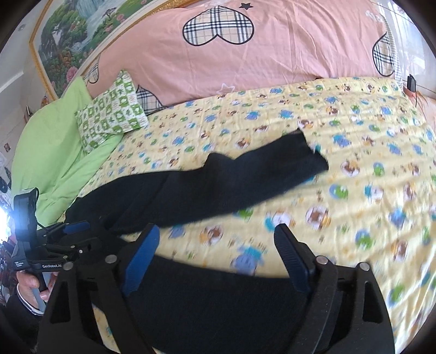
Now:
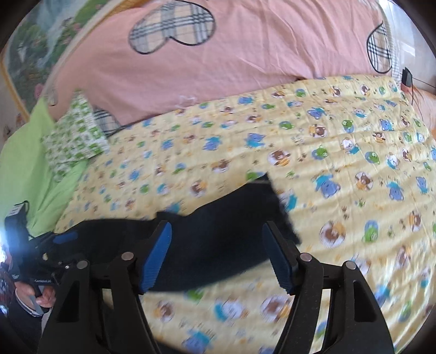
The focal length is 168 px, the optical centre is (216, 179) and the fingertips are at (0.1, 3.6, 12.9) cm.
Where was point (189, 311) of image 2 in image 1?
[239, 228]
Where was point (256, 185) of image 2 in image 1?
[291, 135]
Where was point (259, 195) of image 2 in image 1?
[293, 143]
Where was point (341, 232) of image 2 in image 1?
[356, 167]
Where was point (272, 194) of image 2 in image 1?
[303, 142]
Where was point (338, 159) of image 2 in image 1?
[348, 127]
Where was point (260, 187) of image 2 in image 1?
[295, 136]
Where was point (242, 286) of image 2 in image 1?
[287, 201]
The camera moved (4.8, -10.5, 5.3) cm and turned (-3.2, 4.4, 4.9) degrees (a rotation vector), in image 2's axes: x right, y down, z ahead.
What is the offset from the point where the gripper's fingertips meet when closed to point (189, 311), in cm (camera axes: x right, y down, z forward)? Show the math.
Match in image 1: (239, 228)
Lens distortion: too large to triangulate
Estimated depth ≈ 14.7 cm
Right of the camera ≈ -3.1 cm
Down from the camera ≈ 15.1 cm
From the fingertips = (right, down, depth) − fingertips = (-3.1, 15.1, 14.7) − (0.1, 3.6, 12.9) = (-3.2, 11.5, 1.8) cm
Between the fingers? no
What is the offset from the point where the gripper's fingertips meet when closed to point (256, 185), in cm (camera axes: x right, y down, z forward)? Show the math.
Match in image 1: (291, 135)
Lens distortion: too large to triangulate
Estimated depth ≈ 20.5 cm
Right of the camera = (x − centre x) × depth ÷ focal length = (256 − 216) × 20.5 ÷ 168 = 4.9 cm
Down from the camera = (y − centre y) × depth ÷ focal length = (185 − 179) × 20.5 ÷ 168 = 0.7 cm
From the fingertips = (right, down, depth) − fingertips = (4.9, 0.7, 20.5) − (0.1, 3.6, 12.9) = (4.8, -2.9, 7.6) cm
Between the fingers? no
